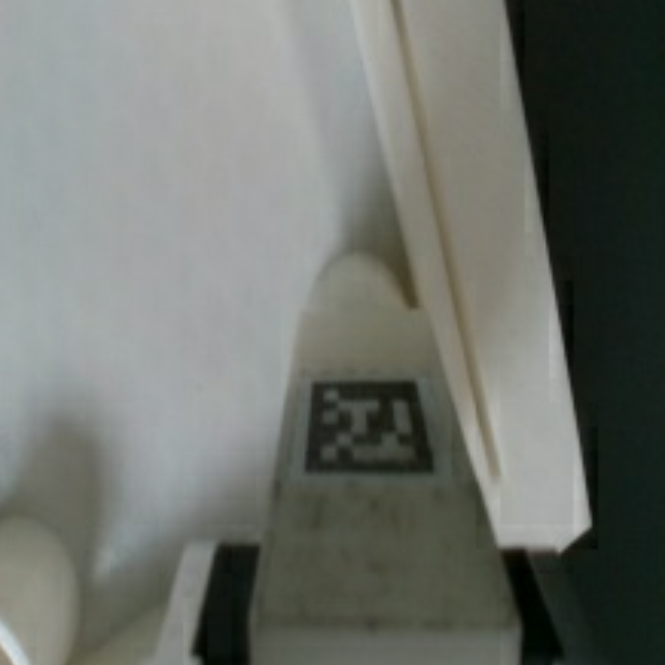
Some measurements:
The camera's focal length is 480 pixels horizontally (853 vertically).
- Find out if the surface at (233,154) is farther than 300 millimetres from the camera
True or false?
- False
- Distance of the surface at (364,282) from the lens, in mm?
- That's 125 millimetres.
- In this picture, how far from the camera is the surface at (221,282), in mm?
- Somewhere near 135 millimetres.
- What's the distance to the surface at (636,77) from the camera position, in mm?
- That's 131 millimetres.
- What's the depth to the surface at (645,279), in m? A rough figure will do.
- 0.14 metres from the camera.
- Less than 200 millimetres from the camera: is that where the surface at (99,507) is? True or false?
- True
